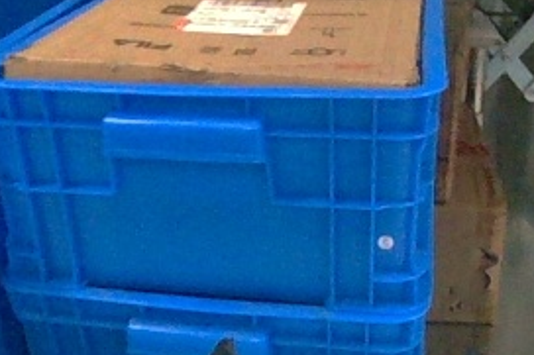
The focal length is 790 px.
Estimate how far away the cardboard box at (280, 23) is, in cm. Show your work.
Actual size ≈ 28.6 cm
Endpoints: (74, 18), (420, 27)
Size in the image = √((420 − 74)² + (27 − 18)²) = 346 px
Distance from the camera = focal length × actual size ÷ size in the image = 790 × 28.6 ÷ 346 = 65.3 cm
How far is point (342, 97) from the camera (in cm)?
47.0
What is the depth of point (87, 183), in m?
0.539
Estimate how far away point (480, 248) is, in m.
0.906
